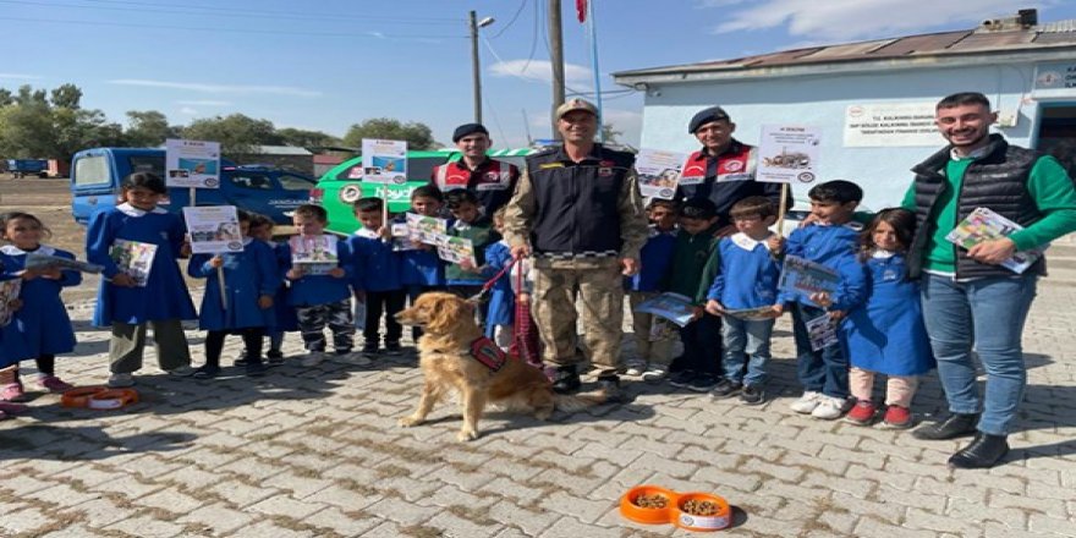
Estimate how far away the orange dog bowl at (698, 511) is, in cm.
308.2
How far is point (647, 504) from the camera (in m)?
3.147
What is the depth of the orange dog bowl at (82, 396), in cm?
471.9
